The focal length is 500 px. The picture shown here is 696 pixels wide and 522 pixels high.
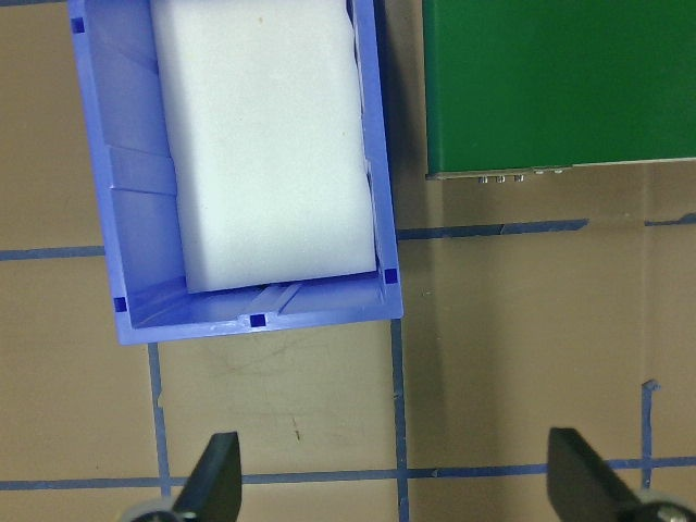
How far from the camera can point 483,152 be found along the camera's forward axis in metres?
0.397

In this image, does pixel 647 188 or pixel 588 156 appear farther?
pixel 647 188

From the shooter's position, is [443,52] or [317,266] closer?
[443,52]

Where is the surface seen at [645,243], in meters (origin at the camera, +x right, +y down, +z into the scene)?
(0.273, -0.017, 0.468)

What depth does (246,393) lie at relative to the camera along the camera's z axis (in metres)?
0.500

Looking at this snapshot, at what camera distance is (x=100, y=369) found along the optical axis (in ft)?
1.655

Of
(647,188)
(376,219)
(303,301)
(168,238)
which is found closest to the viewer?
(376,219)

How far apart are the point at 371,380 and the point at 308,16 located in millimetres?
335

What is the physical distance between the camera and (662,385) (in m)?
0.481

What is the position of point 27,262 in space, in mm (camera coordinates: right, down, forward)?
(-321, 1, 496)

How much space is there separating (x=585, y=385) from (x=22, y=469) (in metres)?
0.577

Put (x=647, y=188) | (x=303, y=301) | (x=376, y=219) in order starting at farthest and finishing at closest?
(x=647, y=188)
(x=303, y=301)
(x=376, y=219)

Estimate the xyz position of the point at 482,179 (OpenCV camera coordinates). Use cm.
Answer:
(10.6, -6.6, 41.1)

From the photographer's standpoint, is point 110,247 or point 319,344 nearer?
point 110,247

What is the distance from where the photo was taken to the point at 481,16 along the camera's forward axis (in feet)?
1.271

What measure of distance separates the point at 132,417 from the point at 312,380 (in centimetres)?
18.8

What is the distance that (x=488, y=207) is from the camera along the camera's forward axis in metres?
0.470

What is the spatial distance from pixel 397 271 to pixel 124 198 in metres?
0.202

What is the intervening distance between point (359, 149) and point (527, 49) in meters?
0.154

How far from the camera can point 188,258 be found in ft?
1.474

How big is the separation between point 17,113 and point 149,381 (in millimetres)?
288

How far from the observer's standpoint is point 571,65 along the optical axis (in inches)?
15.29

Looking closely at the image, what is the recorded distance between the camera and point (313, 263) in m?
0.448
